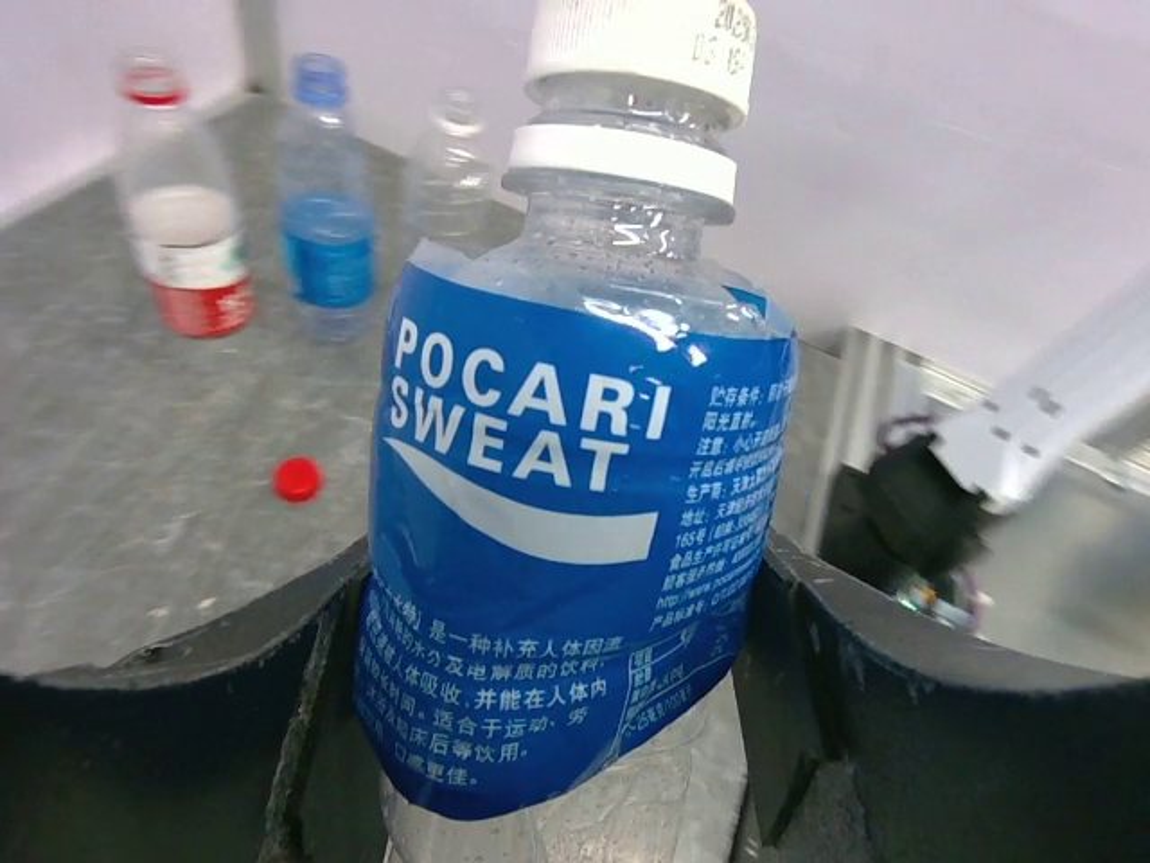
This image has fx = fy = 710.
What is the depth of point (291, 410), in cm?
53.2
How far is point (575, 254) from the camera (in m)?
0.089
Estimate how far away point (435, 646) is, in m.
0.088
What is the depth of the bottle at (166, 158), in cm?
43.2
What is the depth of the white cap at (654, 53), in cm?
9.0
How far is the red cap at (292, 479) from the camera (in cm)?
47.3
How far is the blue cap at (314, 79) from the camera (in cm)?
42.3
